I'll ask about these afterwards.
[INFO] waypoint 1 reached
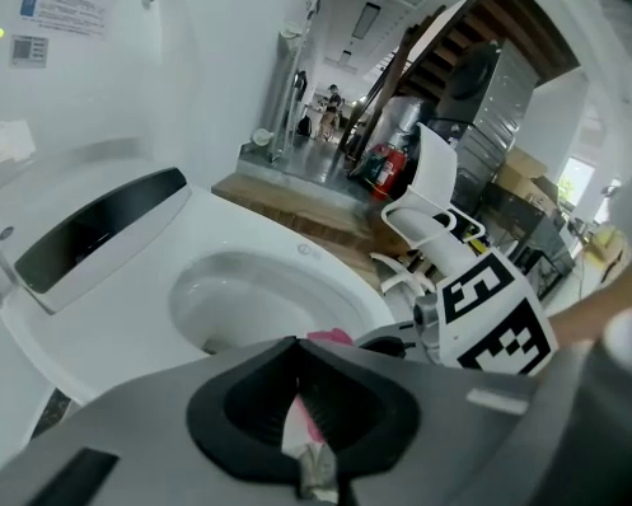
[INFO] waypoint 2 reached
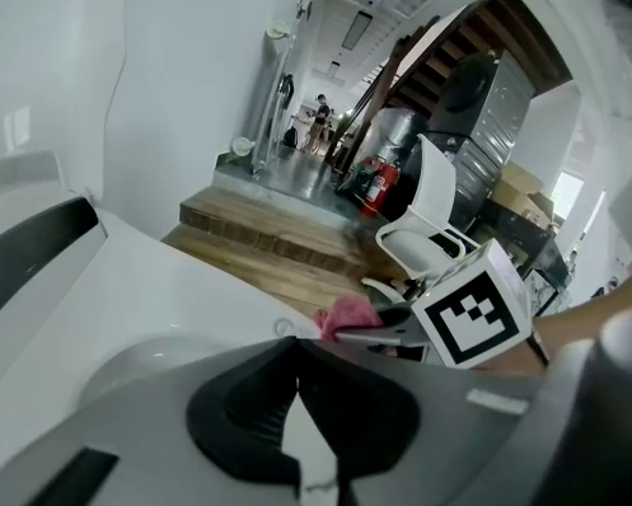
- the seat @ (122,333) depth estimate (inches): 5.1
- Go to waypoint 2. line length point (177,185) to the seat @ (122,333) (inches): 30.3
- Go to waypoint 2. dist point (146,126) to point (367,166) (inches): 62.6
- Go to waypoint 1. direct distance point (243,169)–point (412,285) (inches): 53.0
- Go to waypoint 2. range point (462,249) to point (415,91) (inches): 103.6
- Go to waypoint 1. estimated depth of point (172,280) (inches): 8.4
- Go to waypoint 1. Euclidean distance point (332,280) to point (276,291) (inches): 5.7
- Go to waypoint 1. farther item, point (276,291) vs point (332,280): point (276,291)
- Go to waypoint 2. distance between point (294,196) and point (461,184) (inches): 48.2
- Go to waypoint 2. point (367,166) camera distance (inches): 62.1
